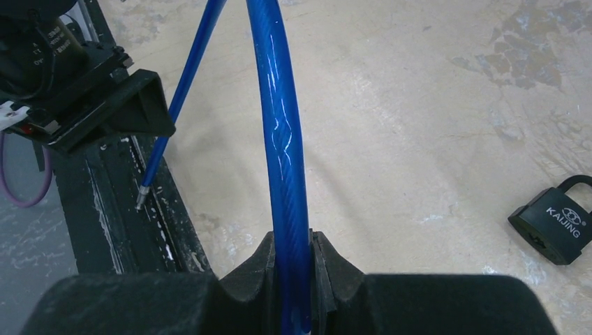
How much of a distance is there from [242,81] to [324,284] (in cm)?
36.2

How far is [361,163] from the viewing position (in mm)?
343

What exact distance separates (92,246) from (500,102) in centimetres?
50.4

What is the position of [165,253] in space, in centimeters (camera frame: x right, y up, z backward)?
(-15.7, -9.6, -35.0)

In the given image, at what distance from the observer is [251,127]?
379mm

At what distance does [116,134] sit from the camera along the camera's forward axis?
0.260 meters

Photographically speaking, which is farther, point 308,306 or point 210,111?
point 210,111

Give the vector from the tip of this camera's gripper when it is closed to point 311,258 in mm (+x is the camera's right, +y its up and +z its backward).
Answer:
(6, 5, 38)

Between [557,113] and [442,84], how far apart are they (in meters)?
0.121

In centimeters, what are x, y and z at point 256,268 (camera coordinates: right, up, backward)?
(-1.4, -3.1, -9.7)

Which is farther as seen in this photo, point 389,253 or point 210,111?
point 210,111

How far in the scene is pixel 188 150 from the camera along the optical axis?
386mm

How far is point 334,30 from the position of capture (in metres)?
0.399

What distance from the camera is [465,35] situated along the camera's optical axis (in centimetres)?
36.5

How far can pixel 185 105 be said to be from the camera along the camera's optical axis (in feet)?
1.330

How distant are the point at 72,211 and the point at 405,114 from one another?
1.409 ft

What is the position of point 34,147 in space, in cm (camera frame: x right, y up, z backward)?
(-37.3, 3.3, -41.9)

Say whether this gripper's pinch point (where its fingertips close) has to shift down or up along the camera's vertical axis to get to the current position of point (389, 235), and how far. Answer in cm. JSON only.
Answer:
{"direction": "down", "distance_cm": 3.1}

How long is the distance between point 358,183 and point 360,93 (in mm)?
113

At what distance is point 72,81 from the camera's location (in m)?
0.219

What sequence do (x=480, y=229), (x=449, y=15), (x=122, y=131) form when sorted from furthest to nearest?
(x=449, y=15) > (x=480, y=229) > (x=122, y=131)

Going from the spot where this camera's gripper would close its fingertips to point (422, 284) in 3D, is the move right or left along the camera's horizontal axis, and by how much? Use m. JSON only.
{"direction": "right", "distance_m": 0.016}

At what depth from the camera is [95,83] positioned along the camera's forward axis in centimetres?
23.1

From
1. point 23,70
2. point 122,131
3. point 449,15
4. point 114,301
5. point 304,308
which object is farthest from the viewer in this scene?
point 449,15

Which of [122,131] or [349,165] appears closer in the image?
[122,131]

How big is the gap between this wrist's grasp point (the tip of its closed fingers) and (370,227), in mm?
193

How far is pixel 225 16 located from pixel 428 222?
1.277 feet
